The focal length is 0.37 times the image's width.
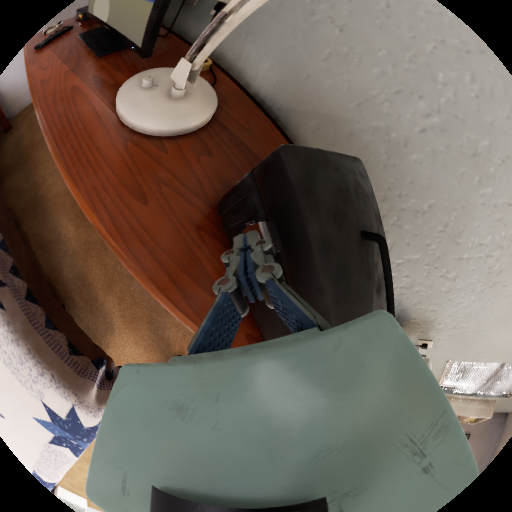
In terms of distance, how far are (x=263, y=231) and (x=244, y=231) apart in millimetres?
50

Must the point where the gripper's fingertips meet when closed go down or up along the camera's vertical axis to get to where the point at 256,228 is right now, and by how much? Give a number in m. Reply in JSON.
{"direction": "up", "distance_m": 0.023}

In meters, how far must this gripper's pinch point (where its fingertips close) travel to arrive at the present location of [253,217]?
0.074

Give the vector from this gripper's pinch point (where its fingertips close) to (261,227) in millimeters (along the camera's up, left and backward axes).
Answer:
(23, -11, -6)

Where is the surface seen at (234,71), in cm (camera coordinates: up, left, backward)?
(53.3, 6.2, -35.6)

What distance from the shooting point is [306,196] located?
0.166m

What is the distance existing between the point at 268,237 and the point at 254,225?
1.9cm

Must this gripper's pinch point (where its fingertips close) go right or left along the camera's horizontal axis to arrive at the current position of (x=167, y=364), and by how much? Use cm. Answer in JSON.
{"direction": "left", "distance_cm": 2.2}

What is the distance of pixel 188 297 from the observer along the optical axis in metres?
0.273

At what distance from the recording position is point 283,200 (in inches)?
7.08

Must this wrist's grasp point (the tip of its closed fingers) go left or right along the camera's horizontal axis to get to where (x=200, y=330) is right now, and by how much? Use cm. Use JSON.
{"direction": "left", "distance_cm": 2.1}

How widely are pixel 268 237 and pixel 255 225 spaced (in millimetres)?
18

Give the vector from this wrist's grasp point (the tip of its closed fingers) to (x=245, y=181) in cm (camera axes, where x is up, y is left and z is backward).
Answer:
(8.8, 0.7, -4.9)

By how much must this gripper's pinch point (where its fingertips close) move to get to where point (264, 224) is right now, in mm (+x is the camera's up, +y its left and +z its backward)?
(28, -14, -19)

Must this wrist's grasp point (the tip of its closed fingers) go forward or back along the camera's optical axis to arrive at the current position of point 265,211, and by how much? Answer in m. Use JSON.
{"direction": "forward", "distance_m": 0.040}

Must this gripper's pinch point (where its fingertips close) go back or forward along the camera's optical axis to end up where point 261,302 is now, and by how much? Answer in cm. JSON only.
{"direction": "forward", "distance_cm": 11.3}

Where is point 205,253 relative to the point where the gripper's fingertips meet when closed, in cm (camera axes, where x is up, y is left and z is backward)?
(0.0, 7.5, -12.4)

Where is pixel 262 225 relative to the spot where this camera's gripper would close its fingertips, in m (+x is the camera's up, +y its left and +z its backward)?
(0.027, -0.012, -0.018)

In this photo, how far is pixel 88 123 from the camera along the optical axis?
18.0 cm

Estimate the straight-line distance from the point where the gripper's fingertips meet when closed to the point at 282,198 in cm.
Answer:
6.3
